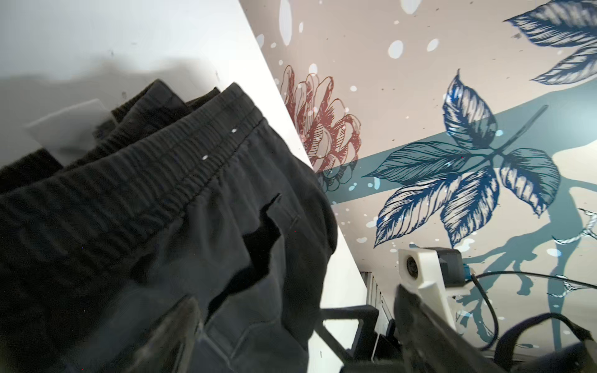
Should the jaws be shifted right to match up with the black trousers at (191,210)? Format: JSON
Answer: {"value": false}
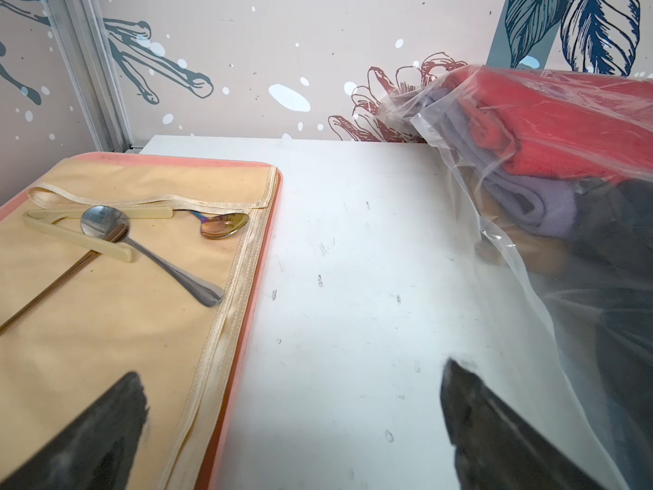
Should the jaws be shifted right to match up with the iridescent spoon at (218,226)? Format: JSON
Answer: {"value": false}
